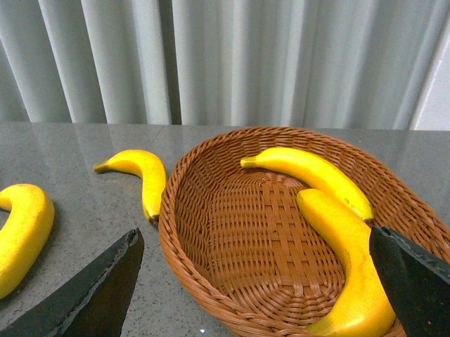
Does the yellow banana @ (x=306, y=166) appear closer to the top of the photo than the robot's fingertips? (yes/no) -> yes
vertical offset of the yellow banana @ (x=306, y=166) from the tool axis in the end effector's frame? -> down: 11.6 centimetres
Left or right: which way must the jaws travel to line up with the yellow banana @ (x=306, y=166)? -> right
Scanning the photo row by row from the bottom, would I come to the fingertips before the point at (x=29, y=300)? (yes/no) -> no
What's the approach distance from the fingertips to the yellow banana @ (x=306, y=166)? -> 25.9 centimetres
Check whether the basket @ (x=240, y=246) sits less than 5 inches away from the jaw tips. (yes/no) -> no
